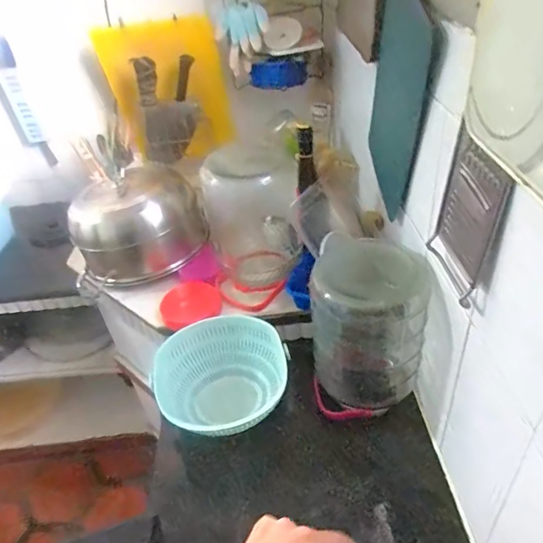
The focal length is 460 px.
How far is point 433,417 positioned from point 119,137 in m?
0.932

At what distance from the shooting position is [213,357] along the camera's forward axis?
2.874 ft

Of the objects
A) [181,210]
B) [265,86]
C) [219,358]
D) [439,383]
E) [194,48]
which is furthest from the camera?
[265,86]

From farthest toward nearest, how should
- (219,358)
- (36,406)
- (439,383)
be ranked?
(36,406) > (219,358) > (439,383)

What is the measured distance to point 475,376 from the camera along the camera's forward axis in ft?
2.236

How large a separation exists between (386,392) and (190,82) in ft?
2.869

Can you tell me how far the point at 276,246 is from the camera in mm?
954

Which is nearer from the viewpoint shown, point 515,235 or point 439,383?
point 515,235

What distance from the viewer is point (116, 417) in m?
1.595

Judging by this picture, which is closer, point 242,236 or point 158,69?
point 242,236

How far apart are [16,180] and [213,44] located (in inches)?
29.10

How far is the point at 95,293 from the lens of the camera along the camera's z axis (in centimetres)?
101.9

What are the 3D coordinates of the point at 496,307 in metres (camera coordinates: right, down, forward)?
(0.316, 0.050, 0.650)

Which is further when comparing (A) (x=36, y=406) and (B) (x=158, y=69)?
(A) (x=36, y=406)

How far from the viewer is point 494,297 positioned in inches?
25.53

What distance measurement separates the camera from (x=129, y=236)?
93.2 centimetres

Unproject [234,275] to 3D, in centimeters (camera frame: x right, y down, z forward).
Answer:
(-7.4, 0.8, 92.0)

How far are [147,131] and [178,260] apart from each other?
38.8 cm

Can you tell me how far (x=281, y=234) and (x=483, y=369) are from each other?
451 millimetres

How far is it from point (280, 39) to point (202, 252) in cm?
55.1

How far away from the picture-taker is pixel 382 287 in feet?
2.045

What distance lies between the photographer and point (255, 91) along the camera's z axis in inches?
47.76

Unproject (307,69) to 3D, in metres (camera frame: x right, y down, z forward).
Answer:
(0.093, -0.515, 1.182)
